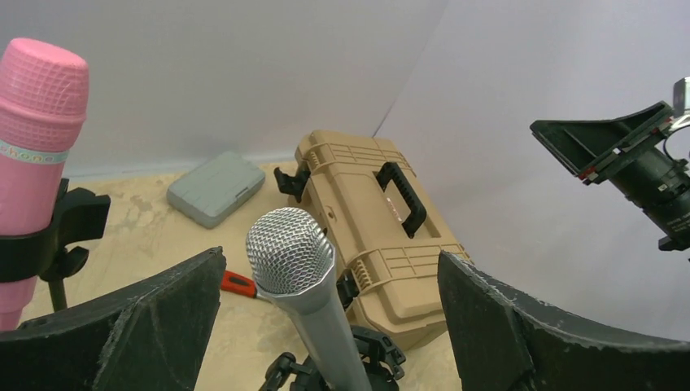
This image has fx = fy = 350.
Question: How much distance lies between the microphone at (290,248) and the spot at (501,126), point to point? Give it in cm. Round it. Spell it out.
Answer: eighty-three centimetres

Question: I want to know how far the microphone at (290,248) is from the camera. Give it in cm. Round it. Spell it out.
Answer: eighteen centimetres

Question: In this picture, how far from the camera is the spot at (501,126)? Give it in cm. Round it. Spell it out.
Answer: eighty-seven centimetres

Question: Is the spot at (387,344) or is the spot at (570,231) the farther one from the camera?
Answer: the spot at (570,231)

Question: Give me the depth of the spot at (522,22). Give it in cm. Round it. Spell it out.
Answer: eighty centimetres

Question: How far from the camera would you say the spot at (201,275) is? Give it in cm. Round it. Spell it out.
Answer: twelve centimetres

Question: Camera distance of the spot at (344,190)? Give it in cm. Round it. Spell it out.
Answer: sixty-two centimetres

